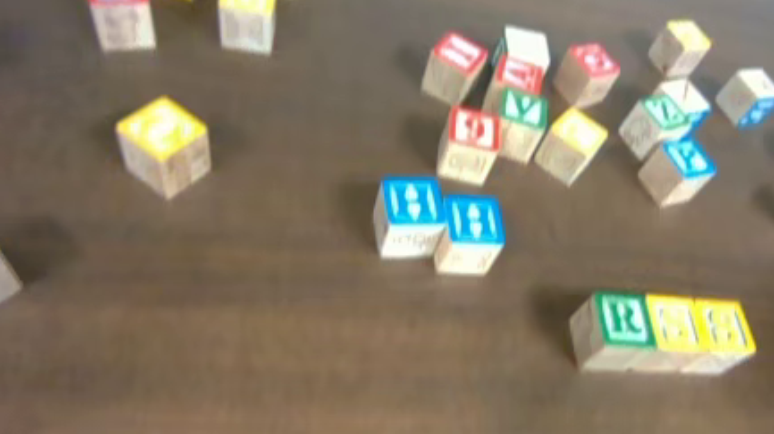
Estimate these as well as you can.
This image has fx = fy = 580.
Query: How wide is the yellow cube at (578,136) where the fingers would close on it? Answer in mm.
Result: approx. 32 millimeters
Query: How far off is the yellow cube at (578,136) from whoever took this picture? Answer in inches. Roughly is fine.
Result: approx. 14 inches
